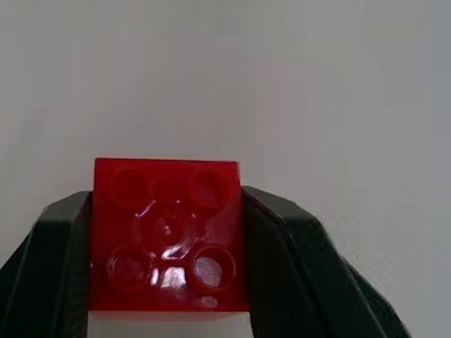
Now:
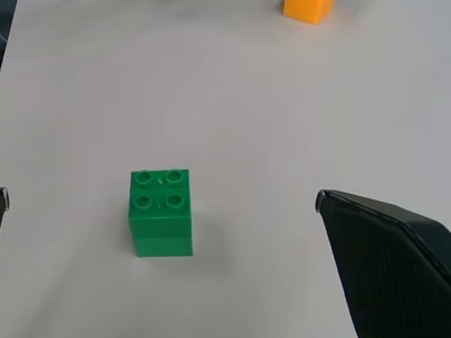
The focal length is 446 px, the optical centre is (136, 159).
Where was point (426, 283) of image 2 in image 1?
on the gripper
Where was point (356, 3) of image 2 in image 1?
out of view
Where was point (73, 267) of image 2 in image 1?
out of view
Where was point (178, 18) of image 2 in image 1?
out of view
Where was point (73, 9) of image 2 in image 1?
out of view
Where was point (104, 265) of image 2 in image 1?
out of view
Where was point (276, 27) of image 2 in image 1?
out of view
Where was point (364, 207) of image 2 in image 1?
on the gripper
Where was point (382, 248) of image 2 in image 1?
on the gripper
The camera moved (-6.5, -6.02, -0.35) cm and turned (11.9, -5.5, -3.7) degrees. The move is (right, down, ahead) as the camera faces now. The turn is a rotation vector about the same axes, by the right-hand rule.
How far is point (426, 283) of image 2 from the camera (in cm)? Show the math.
In image 1: it moves with the camera, so can't triangulate
Estimated depth ≈ 6.5 cm
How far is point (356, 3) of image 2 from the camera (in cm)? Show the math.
In image 1: out of view, so can't triangulate
Estimated depth ≈ 37.6 cm
